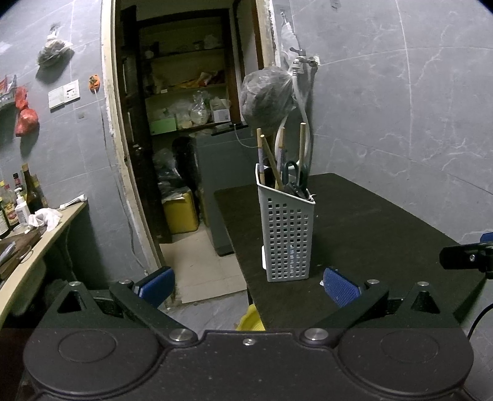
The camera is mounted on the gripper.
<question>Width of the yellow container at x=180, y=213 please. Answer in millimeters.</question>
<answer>274 mm.</answer>
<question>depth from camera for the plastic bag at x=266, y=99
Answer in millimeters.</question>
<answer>799 mm.</answer>
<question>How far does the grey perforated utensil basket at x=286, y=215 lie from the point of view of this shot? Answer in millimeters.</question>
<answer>328 mm.</answer>
